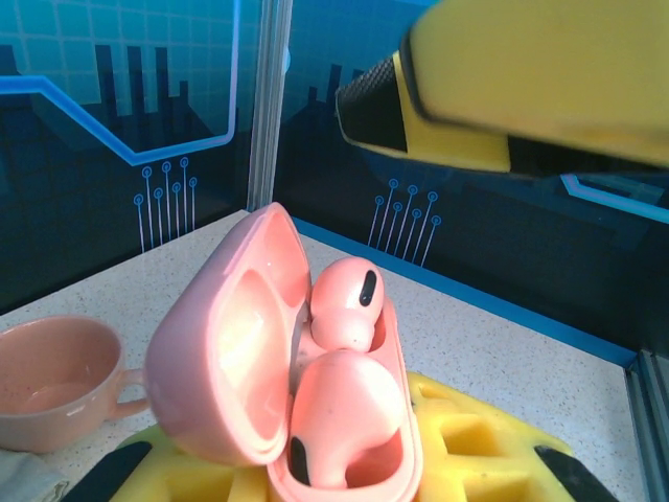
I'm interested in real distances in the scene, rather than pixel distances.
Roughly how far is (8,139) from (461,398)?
53.7 cm

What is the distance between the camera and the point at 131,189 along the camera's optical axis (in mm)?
590

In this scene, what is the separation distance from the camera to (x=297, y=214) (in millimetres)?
854

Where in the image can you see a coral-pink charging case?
(224,356)

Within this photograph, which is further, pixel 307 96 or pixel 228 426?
pixel 307 96

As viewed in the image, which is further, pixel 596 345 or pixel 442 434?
pixel 596 345

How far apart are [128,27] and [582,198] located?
66.1 cm

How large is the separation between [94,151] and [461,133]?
53.3cm

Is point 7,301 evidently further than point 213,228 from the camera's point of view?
No

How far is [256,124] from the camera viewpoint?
777mm

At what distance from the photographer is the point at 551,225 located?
0.63 m

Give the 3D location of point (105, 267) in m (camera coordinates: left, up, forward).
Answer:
(0.338, -0.025, 0.596)

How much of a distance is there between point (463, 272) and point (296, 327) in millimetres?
694

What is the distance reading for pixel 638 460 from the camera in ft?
1.47

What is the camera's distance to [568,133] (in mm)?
62

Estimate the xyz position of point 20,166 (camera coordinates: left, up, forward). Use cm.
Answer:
(35.0, 9.3, 44.9)

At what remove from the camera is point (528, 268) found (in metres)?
0.67

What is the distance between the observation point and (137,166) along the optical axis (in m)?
0.59
